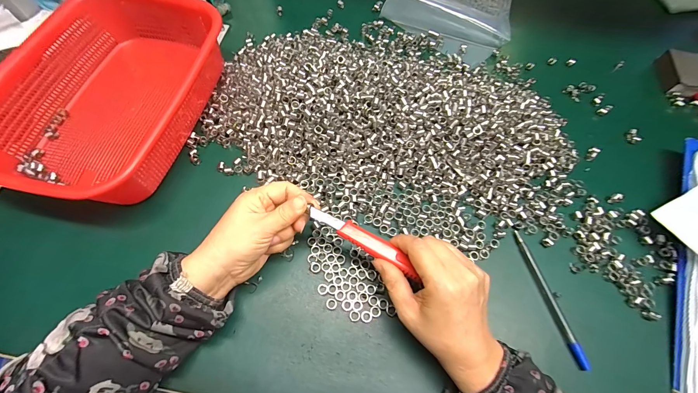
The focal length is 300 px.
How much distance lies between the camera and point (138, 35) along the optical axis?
0.439 metres

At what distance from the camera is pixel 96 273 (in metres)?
0.325

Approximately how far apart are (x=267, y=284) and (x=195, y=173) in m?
0.172

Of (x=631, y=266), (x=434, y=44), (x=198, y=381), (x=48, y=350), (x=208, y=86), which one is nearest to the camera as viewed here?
(x=48, y=350)

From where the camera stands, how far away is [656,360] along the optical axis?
0.985 feet

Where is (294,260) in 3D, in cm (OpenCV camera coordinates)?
(-5.9, 6.9, 32.3)

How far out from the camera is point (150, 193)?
0.345 meters

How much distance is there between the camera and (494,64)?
1.547ft

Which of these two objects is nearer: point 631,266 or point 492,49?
point 631,266

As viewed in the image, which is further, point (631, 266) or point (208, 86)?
point (208, 86)

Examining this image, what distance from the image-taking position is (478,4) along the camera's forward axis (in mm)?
502

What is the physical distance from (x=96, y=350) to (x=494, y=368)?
304mm

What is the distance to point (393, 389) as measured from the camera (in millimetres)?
273

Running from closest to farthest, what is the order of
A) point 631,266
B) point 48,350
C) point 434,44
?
point 48,350
point 631,266
point 434,44

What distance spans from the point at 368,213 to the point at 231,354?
0.649ft

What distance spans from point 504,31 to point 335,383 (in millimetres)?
561

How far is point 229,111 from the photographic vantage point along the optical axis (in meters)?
0.390

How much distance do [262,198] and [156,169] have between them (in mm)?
156

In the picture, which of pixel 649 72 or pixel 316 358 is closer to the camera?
pixel 316 358

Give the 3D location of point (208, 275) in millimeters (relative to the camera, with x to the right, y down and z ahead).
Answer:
(-117, 66, 248)

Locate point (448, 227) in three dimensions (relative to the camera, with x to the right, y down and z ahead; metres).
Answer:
(0.113, 0.036, 0.339)

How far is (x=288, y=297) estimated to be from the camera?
1.006 feet

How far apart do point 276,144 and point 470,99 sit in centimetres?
25.0
